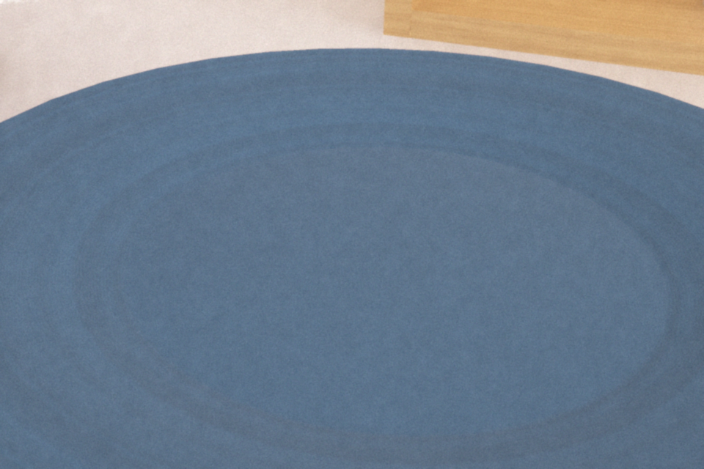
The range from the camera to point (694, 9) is 41.5 cm.
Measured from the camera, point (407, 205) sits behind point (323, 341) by 5.8 cm.
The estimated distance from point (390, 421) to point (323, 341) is 2.9 cm.
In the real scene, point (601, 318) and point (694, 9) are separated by 27.5 cm, point to point.
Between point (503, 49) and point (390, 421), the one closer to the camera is point (390, 421).
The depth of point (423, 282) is 21.1 cm.
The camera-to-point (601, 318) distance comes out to 19.9 cm.
